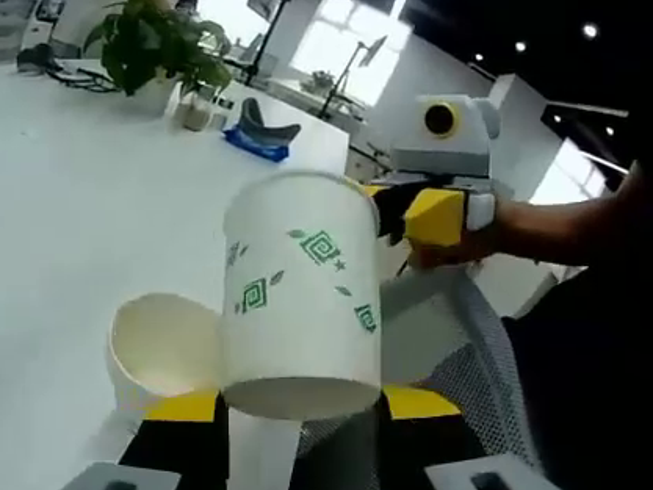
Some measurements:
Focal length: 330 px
Grasp planning: width of the paper cup near (301, 290)?
=> 0.049 metres
farther from camera: the potted plant near (155, 50) or the paper cup near (301, 290)?
=> the potted plant
